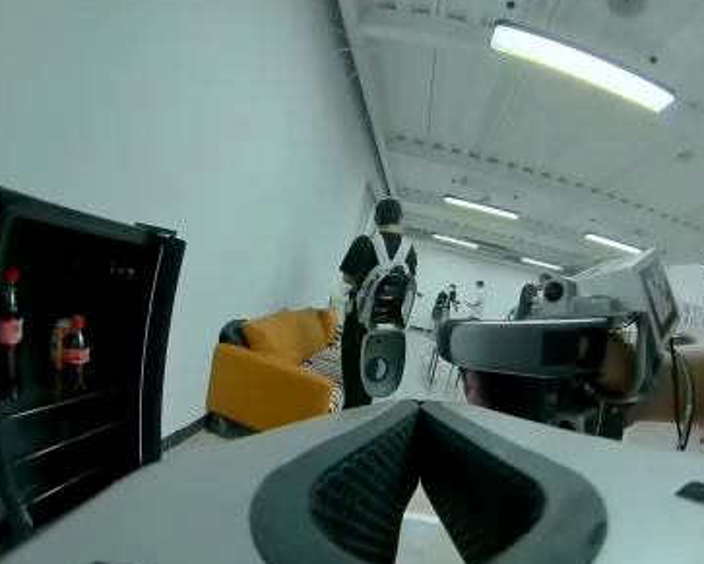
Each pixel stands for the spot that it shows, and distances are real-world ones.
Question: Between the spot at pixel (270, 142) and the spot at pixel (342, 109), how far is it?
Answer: 102.5 centimeters.

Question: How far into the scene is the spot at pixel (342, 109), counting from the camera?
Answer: 227.1 centimeters.

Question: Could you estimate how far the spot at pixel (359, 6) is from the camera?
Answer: 152.8 centimeters.

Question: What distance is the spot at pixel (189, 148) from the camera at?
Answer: 109.7 centimeters.

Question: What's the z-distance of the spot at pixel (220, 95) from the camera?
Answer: 113.4 centimeters.

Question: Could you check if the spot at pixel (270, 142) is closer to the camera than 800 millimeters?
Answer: No.

